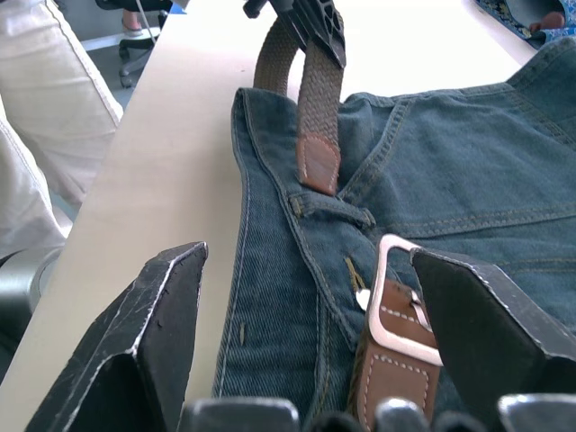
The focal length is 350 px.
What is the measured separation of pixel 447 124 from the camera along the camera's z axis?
0.28 m

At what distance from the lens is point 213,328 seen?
158mm

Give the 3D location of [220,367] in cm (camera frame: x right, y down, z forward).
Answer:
(-2.7, 5.9, 13.6)

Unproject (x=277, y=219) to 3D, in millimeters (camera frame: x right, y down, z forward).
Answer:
(-6, 3, 177)

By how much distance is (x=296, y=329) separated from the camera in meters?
0.14

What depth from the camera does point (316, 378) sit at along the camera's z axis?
133mm

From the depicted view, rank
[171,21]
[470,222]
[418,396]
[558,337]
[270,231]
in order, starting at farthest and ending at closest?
[171,21] > [470,222] > [270,231] > [418,396] > [558,337]

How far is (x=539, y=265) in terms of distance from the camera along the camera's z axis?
0.606ft

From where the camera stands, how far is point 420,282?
10.5 centimetres

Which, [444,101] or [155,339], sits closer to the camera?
[155,339]

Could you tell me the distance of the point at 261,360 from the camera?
0.445ft

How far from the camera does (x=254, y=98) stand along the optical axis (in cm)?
23.5

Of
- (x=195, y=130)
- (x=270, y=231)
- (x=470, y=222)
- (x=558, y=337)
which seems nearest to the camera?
(x=558, y=337)

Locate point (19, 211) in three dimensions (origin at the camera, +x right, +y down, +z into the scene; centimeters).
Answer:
(-36.3, -0.4, 47.1)

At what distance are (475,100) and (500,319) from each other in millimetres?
295

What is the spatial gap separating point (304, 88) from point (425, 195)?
99 millimetres

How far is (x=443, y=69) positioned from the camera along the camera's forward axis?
0.35 m

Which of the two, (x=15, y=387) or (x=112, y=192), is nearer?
(x=15, y=387)

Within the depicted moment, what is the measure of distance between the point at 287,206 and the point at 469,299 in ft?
0.38

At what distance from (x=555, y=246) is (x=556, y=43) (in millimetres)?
212

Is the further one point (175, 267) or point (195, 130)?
point (195, 130)

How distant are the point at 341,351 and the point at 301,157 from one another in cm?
10.6

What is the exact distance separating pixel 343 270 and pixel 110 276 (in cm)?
11.3
